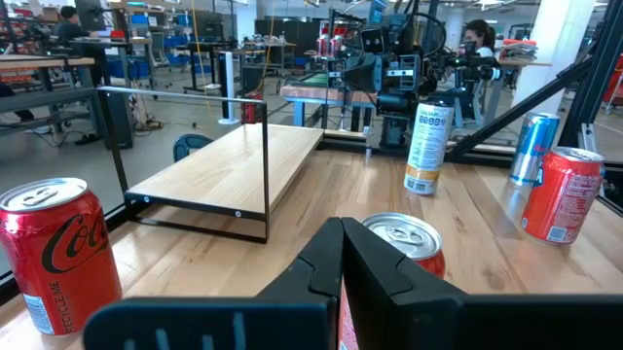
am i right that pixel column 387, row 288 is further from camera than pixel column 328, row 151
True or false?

false

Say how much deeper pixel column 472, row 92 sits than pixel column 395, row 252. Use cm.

172

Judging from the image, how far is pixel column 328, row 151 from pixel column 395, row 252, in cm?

68

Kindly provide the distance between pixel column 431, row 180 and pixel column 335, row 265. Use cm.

51

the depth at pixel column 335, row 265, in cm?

7

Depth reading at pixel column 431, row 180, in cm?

54

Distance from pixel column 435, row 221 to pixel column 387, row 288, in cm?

45

